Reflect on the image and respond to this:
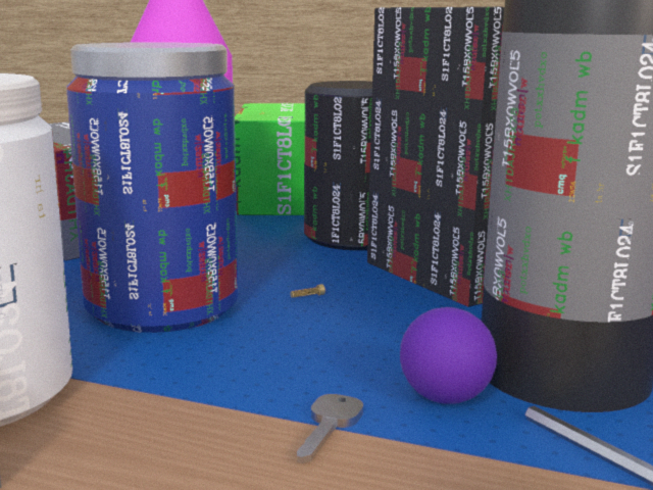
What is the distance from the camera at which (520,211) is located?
12.54 inches

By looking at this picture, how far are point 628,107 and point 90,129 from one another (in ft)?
0.775

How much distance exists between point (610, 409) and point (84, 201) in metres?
0.261

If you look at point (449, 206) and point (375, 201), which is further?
point (375, 201)

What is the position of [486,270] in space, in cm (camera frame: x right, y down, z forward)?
(7.1, 1.1, 35.0)

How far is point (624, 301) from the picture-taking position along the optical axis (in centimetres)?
31.4

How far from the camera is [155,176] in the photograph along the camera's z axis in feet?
1.216

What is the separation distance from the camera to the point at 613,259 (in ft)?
1.009

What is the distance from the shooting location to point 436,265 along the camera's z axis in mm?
458

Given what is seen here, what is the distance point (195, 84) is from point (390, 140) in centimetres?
14.6

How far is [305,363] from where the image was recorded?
1.201 feet

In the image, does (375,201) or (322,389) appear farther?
(375,201)

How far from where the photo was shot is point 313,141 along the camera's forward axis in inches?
20.99

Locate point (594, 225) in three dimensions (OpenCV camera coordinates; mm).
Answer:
(103, -8, 304)

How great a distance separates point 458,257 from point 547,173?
13.9cm

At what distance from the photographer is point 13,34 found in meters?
2.548

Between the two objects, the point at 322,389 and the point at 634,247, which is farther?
the point at 322,389
